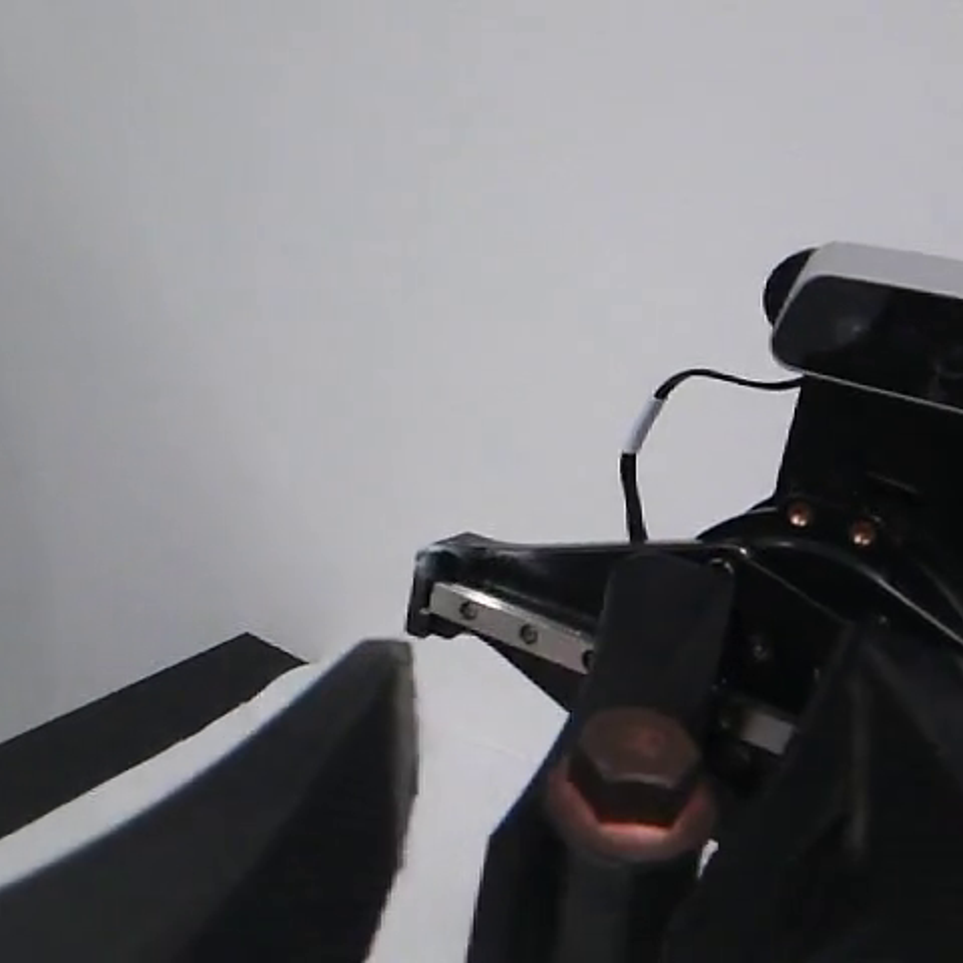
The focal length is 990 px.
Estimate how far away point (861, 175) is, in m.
0.614
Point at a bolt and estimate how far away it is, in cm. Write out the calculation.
Pixel: (634, 761)
Endpoints: (571, 762), (701, 771)
Size in pixels = sqrt((701 - 571)^2 + (771 - 762)^2) = 130 px
Actual size: about 1.8 cm
Distance from the camera = focal length * actual size / size in pixels = 990 * 1.8 / 130 = 13.7 cm
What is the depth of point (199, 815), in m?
0.078
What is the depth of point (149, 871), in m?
0.070
